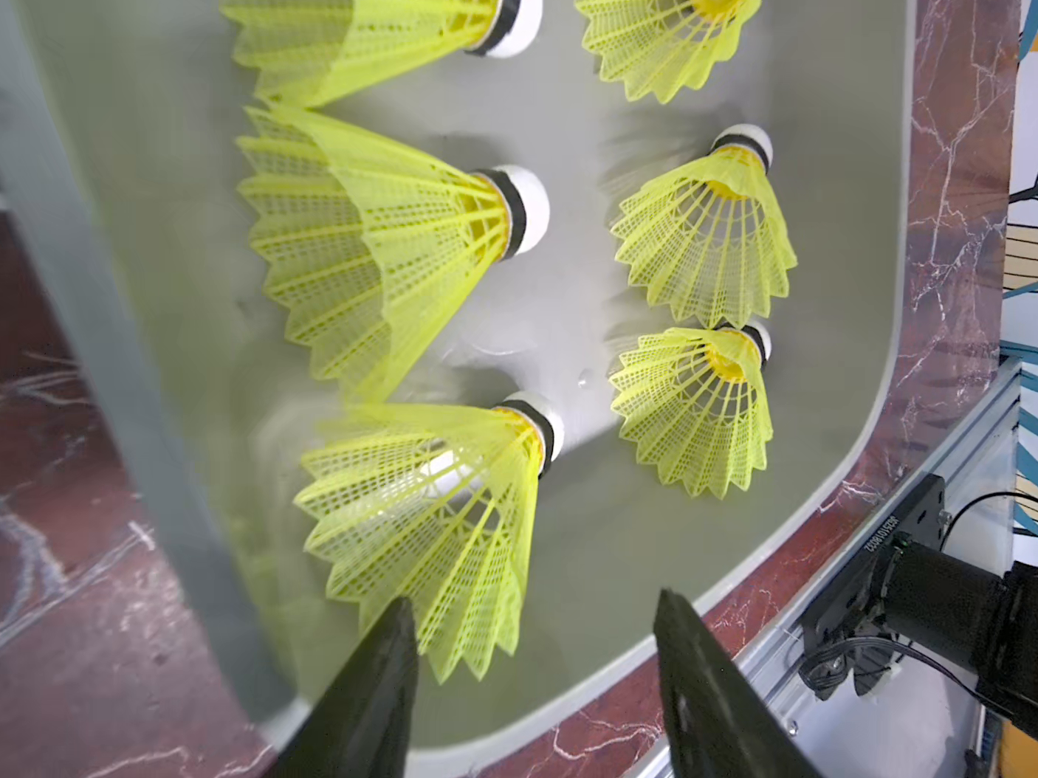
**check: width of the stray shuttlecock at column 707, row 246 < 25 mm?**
no

